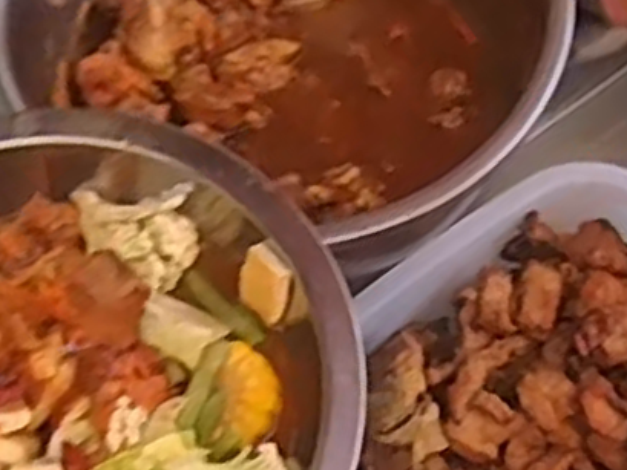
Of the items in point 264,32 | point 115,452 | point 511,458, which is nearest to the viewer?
point 115,452

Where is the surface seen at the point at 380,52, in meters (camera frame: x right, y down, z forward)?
(0.049, -0.126, 0.710)

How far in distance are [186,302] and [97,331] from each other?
62mm

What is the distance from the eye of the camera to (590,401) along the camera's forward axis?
23.31 inches

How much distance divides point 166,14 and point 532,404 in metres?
0.339

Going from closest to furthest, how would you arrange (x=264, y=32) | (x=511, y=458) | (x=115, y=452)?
(x=115, y=452) → (x=511, y=458) → (x=264, y=32)

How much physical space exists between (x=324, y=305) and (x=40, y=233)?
0.136 metres

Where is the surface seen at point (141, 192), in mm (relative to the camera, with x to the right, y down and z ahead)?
(-85, -20, 517)

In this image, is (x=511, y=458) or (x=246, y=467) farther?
(x=511, y=458)

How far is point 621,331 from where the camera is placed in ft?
2.009

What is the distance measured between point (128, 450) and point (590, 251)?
1.162 feet

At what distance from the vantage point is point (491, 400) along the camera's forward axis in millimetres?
620

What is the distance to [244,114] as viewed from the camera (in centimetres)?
67.3

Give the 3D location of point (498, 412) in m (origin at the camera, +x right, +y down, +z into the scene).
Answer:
(0.118, 0.113, 0.618)

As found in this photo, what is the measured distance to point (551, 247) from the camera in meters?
0.661

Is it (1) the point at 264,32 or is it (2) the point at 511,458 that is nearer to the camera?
(2) the point at 511,458

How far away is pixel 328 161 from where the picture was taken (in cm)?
66.9

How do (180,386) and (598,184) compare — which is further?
(598,184)

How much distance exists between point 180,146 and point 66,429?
0.473 feet

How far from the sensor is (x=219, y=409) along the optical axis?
1.479 ft

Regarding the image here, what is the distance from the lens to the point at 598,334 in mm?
606

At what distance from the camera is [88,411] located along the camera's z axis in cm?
43.5
